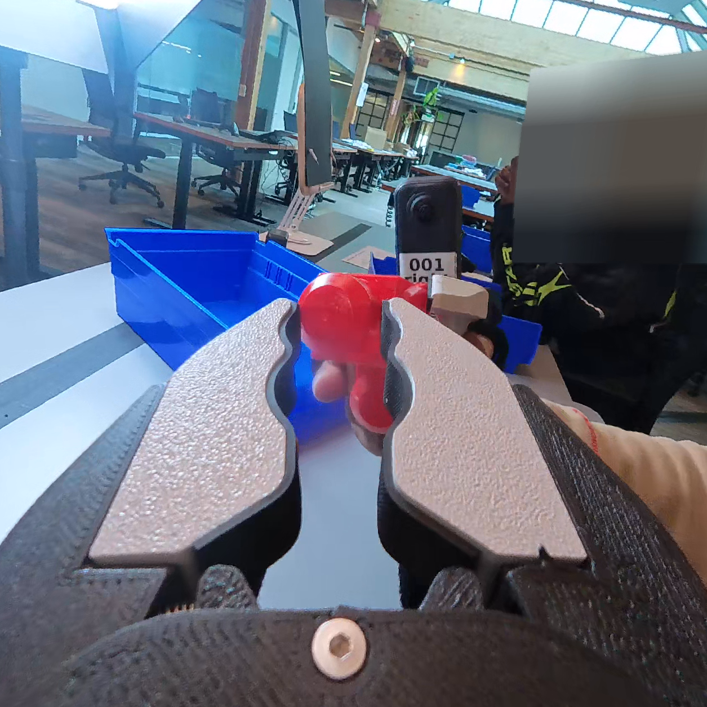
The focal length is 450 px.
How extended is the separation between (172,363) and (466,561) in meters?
0.45

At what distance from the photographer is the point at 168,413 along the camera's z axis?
86 mm

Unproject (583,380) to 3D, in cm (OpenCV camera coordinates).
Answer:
(49.4, 5.6, 99.5)

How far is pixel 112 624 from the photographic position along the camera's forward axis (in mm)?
56

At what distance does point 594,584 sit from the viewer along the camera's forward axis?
0.06m

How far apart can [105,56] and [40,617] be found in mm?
678

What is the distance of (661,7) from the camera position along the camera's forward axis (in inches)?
153.69

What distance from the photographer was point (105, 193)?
148.93 inches

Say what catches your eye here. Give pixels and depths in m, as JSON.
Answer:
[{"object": "glossy red block", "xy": [342, 319], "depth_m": 0.139}]

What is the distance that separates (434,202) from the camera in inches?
11.84

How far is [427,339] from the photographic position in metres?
0.11

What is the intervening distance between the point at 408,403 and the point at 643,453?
0.33m

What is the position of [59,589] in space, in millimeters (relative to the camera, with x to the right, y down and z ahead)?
(-38, 30, 59)

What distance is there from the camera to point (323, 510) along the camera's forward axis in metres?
0.36
